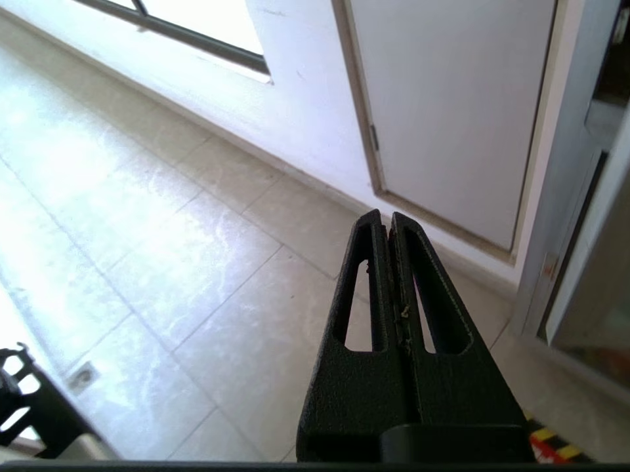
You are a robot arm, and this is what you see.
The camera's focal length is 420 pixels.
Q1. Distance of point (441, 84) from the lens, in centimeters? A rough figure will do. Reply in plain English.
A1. Seen from the camera, point (441, 84) lies at a depth of 102 centimeters.

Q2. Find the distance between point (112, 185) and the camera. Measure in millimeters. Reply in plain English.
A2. The camera sees point (112, 185) at a depth of 2358 millimeters.

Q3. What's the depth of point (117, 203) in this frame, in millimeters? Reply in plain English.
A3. From the viewpoint of this photo, point (117, 203) is 2263 millimeters away.

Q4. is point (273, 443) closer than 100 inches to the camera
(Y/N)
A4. Y

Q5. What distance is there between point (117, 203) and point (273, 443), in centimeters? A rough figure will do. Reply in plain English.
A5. Point (273, 443) lies at a distance from point (117, 203) of about 151 centimeters.

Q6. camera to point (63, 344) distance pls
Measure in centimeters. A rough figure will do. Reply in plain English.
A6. The depth of point (63, 344) is 183 centimeters.

